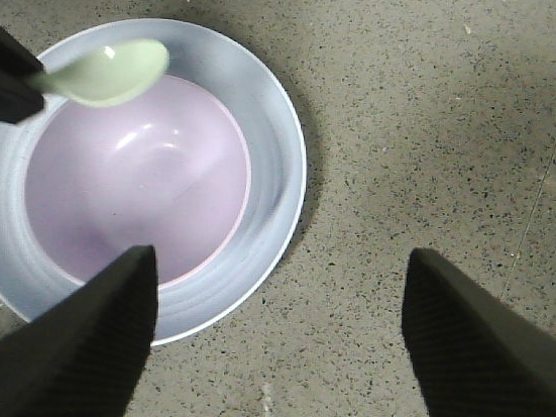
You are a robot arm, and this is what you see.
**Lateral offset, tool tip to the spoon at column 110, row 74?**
The off-center distance of the spoon at column 110, row 74 from the gripper centerline is 8.2 centimetres to the left.

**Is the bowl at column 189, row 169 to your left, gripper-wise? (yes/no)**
yes

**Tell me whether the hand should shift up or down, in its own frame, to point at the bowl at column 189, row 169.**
In gripper coordinates, pointing straight at the bowl at column 189, row 169 requires the gripper to move down.

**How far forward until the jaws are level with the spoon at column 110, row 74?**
Depth-wise, along the approach, the spoon at column 110, row 74 lies in front of the fingers by 13.7 centimetres.

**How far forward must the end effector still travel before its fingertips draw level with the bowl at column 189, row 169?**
The fingertips would draw level with the bowl at column 189, row 169 after a forward move of 22.3 centimetres.

